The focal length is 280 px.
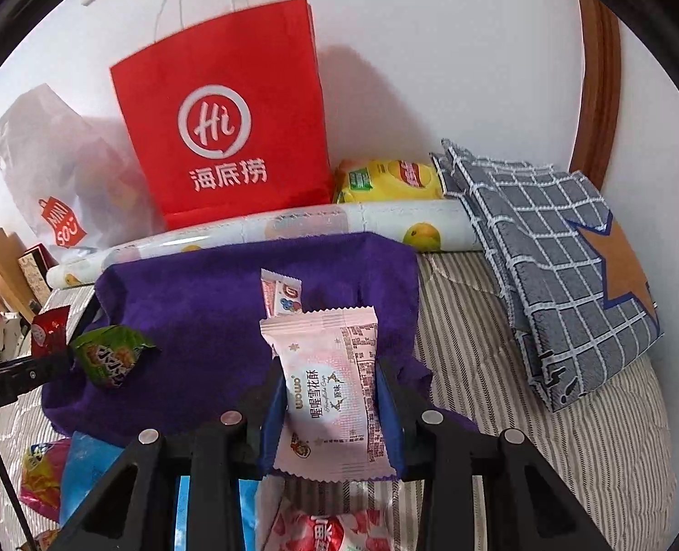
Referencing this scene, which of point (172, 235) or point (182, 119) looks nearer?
point (182, 119)

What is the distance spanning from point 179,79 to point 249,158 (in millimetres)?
124

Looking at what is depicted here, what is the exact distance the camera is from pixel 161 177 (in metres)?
0.279

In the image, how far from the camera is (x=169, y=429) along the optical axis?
0.167 meters

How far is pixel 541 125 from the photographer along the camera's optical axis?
1.095 feet

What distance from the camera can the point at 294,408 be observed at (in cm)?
10.0

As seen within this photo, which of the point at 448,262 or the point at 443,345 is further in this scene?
the point at 448,262

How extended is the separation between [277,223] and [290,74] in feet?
0.496

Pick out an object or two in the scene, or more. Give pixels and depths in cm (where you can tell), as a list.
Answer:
- small pink packet (283, 294): 21.7 cm
- red packet (50, 330)
- fruit-printed roll (335, 225): 27.6 cm
- yellow packet (390, 180): 34.1 cm
- pale pink-and-white snack packet (331, 387): 10.2 cm
- green packet (107, 355): 17.4 cm

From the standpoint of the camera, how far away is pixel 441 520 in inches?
1.51

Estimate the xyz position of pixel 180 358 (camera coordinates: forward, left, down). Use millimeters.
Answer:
(213, 141, 72)

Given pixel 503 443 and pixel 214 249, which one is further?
pixel 214 249

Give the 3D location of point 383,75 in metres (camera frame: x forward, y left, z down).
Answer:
(0.313, -0.062, -0.278)

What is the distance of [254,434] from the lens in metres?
0.068

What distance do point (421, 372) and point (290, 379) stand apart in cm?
9.5

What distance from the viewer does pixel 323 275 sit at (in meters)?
0.272

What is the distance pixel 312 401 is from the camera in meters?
0.101

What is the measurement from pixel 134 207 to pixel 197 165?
131 mm
